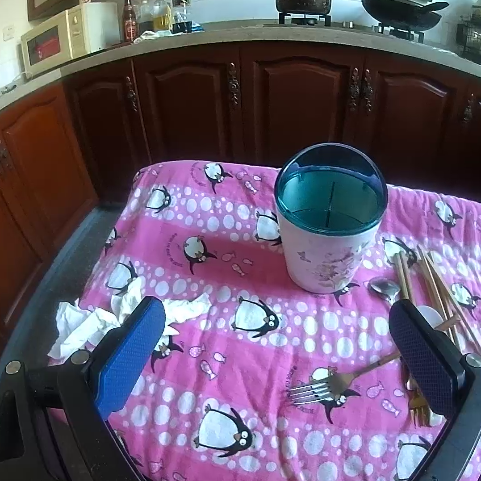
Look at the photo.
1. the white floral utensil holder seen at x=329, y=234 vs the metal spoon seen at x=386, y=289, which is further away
the metal spoon
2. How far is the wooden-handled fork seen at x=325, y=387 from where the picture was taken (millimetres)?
238 mm
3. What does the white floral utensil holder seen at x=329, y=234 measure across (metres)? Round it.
0.11 m
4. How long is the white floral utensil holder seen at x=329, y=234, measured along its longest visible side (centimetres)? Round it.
17 cm
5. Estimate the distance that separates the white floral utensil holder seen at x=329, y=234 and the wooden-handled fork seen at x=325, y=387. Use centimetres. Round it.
15 cm
